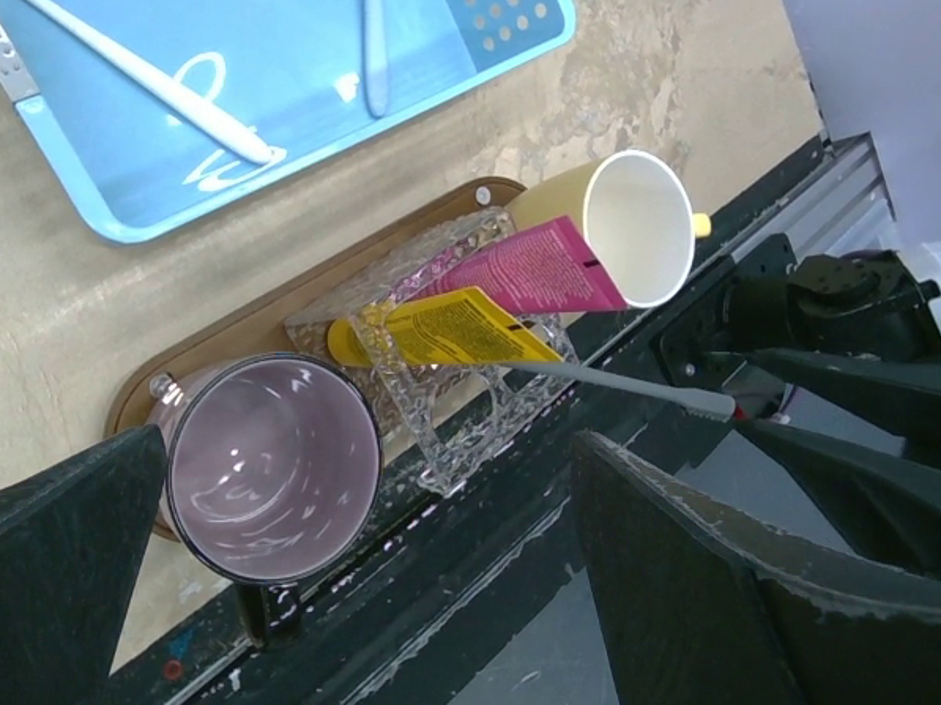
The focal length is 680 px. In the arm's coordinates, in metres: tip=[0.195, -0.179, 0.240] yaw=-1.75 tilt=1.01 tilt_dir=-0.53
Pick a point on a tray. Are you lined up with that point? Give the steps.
Tray: at (238, 18)
Going straight down, the gripper lands at: (165, 409)
Gap right in the image: about 0.031 m
Gap up in the image: about 0.216 m
Image right, in the arm's axes = (cos(yaw), sin(yaw)) = (cos(-1.75), sin(-1.75)) = (-0.178, -0.984)
Image up, in the arm's axes = (-sin(yaw), cos(yaw)) = (0.984, -0.178)
Move = gap right * image right + gap up * image up = 0.031 * (-0.178, -0.984) + 0.216 * (0.984, -0.178) = (0.207, -0.069) m
New position = tip + move = (0.195, -0.179) + (0.207, -0.069) = (0.402, -0.248) m
Length of the move = sqrt(0.207^2 + (-0.069)^2) = 0.218 m
Lined up (within 0.02 m)? 0.218 >= 0.02, so no
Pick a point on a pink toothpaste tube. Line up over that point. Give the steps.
Pink toothpaste tube: at (539, 272)
Going straight down, the gripper lands at: (165, 409)
Gap right in the image: about 0.118 m
Gap up in the image: about 0.059 m
Image right, in the arm's axes = (cos(yaw), sin(yaw)) = (cos(-1.75), sin(-1.75)) = (-0.178, -0.984)
Image up, in the arm's axes = (-sin(yaw), cos(yaw)) = (0.984, -0.178)
Move = gap right * image right + gap up * image up = 0.118 * (-0.178, -0.984) + 0.059 * (0.984, -0.178) = (0.037, -0.127) m
New position = tip + move = (0.195, -0.179) + (0.037, -0.127) = (0.232, -0.306) m
Length of the move = sqrt(0.037^2 + (-0.127)^2) = 0.132 m
Lined up to begin with (within 0.02 m)? 0.132 >= 0.02, so no
